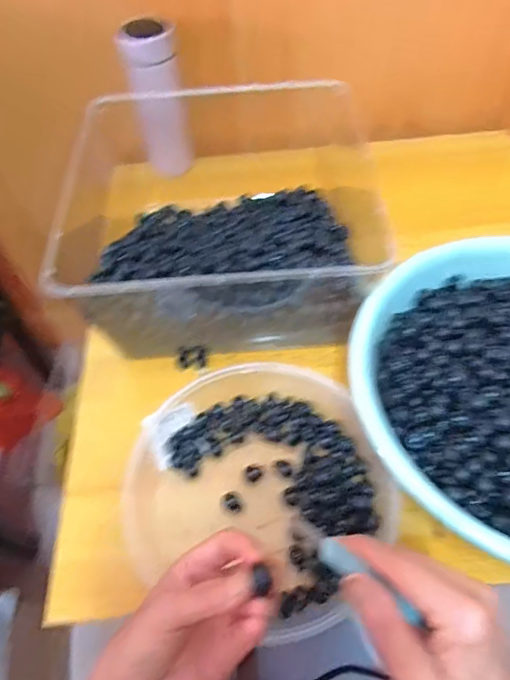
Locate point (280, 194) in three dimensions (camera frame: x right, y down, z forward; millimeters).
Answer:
(35, -199, 653)

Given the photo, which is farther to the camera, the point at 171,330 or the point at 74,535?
the point at 171,330

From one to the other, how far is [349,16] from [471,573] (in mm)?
671

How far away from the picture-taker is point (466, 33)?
65.8cm

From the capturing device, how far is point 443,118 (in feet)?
2.38

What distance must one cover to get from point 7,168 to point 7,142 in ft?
0.15

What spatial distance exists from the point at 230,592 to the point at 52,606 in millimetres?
222

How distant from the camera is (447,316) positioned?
1.459 ft

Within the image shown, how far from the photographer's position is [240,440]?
0.46m

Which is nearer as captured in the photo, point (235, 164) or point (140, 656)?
point (140, 656)

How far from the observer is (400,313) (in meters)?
0.46

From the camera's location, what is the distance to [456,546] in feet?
1.33

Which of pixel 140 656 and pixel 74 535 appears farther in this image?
pixel 74 535

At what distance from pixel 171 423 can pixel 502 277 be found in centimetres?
36.0

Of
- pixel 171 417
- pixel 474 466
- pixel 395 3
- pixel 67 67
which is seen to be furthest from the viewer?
pixel 67 67

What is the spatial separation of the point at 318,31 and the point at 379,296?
0.43 meters

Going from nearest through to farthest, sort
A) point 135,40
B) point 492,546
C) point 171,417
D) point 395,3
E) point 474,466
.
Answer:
point 492,546 → point 474,466 → point 171,417 → point 135,40 → point 395,3

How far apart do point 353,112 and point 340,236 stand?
27.9 centimetres

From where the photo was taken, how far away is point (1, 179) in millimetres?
893

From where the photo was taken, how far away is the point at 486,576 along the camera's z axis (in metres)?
0.39

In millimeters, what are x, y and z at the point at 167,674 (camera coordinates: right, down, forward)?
(-48, 181, 259)

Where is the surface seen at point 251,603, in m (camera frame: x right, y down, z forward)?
(-0.002, 0.139, 0.253)

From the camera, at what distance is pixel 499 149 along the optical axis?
68.2 cm
